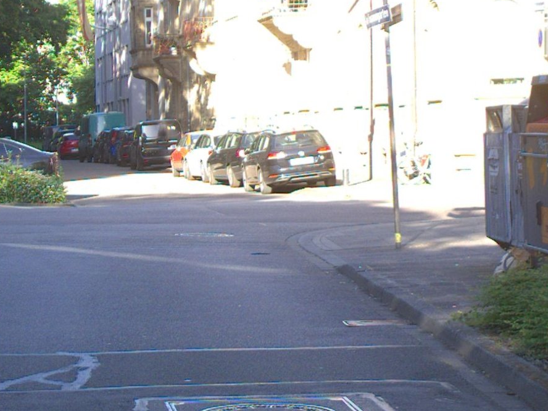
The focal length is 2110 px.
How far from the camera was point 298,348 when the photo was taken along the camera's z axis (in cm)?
1422

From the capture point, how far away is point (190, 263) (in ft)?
72.9

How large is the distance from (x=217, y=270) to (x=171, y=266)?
56cm

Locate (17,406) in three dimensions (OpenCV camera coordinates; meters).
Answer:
(-1.40, 1.09, 11.48)

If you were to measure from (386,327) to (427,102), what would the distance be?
33.3 meters

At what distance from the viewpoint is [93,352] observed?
14.3 meters

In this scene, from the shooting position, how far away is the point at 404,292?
57.8ft

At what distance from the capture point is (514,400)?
11704mm

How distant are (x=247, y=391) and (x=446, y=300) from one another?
16.0 feet

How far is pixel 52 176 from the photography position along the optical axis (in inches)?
1666

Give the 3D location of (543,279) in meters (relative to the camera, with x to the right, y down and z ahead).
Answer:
(1.79, 0.49, 14.20)

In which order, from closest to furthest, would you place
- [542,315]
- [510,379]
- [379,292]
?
[510,379] < [542,315] < [379,292]

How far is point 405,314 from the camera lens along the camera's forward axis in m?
16.9

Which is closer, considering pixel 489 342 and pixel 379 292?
pixel 489 342

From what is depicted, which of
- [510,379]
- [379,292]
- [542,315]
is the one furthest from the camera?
[379,292]

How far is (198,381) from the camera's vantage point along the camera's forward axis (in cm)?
1258

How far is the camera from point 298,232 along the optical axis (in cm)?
2816

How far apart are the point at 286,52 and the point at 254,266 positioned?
178 ft

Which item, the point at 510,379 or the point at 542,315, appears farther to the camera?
the point at 542,315

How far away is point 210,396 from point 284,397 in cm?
41

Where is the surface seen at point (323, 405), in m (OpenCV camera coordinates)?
(0.26, 1.08, 11.51)

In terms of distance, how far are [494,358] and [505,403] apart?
1567mm
